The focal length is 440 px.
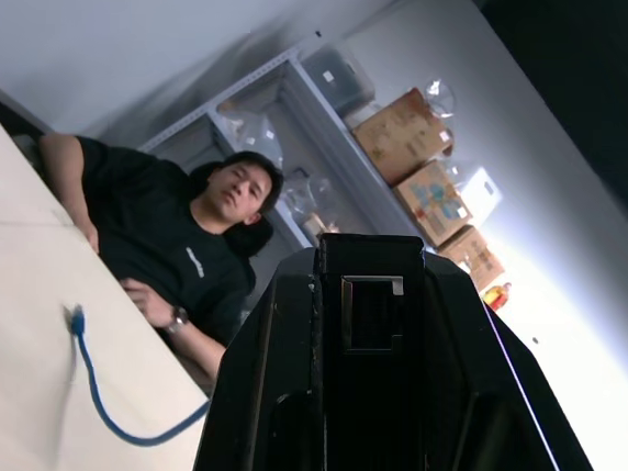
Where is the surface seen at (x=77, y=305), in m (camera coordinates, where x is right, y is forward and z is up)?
(-0.254, 0.468, -0.076)

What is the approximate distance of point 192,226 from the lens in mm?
1086

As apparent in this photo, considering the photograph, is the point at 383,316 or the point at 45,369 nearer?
the point at 383,316

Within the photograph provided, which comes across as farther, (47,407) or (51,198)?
(51,198)

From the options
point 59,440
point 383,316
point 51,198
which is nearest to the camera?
point 383,316

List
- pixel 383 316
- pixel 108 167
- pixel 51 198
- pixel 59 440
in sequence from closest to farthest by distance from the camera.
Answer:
pixel 383 316, pixel 59 440, pixel 51 198, pixel 108 167

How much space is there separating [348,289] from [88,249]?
26.05 inches

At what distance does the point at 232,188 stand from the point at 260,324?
3.455 feet

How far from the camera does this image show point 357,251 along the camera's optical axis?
0.085 meters

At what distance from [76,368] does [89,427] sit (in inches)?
2.50

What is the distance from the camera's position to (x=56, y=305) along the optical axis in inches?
16.71

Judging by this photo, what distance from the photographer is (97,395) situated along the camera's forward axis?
375mm

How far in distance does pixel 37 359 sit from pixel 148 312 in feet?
1.688

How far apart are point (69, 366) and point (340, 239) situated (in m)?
0.374

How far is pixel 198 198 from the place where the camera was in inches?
44.03

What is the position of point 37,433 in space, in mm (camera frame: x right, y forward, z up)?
(-179, 282, -128)

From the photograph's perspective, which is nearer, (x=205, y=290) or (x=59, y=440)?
(x=59, y=440)

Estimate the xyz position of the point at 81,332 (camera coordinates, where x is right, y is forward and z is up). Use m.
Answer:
(-0.228, 0.426, -0.095)

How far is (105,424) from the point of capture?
1.188 ft

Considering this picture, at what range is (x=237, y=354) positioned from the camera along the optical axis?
0.066m

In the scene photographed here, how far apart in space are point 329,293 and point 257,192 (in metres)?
1.074

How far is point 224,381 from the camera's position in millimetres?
63

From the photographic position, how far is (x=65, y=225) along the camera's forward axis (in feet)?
2.030
